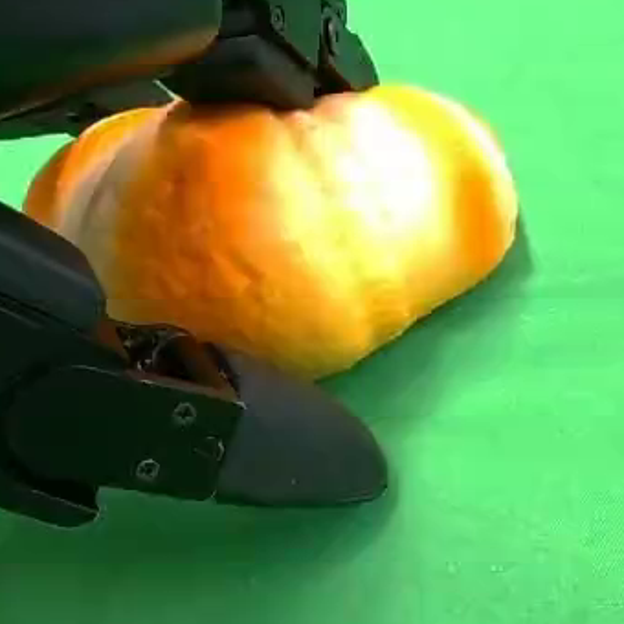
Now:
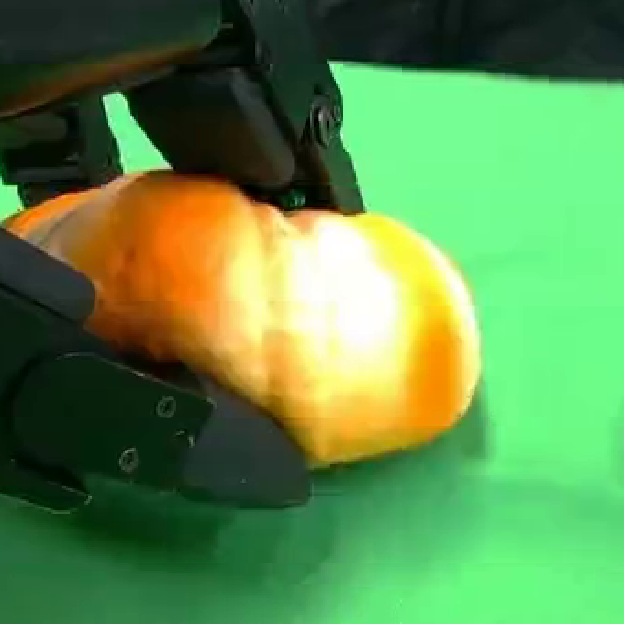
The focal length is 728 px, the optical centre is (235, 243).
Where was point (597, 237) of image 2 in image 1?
[618, 58]
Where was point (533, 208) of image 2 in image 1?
[545, 46]
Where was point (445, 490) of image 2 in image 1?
[533, 310]
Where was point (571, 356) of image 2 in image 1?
[623, 168]
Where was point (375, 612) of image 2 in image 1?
[497, 426]
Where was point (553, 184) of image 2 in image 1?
[560, 21]
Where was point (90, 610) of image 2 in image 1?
hidden
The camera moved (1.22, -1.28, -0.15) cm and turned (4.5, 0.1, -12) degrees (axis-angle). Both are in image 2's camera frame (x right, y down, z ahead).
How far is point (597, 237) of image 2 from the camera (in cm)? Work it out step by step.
In image 1: (618, 58)
Lens distortion: small
Without the rotation = (618, 58) rotated by (-4.5, -0.1, 12) degrees = (635, 199)
Shift in x = 635 - 597 = 38 px
Pixels from centre = 635 - 235 = 400 px
Depth = (focal length * move right - pixels from centre * move ahead) / shift = (728 * 1.22 - 400 * (-0.15)) / 38 = (888.16 - (-60)) / 38 = 948.16 / 38 = 25.0 cm
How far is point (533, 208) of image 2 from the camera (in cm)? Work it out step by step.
In image 1: (545, 46)
Lens distortion: small
Without the rotation = (545, 46) rotated by (-4.5, -0.1, 12) degrees = (567, 173)
Shift in y = 173 - 208 = -35 px
Pixels from centre = 173 - 243 = -70 px
Depth = (focal length * move down - pixels from centre * move ahead) / shift = (728 * (-1.28) - (-70) * (-0.15)) / (-35) = (-931.84 - 10.5) / (-35) = -942.34 / (-35) = 26.9 cm
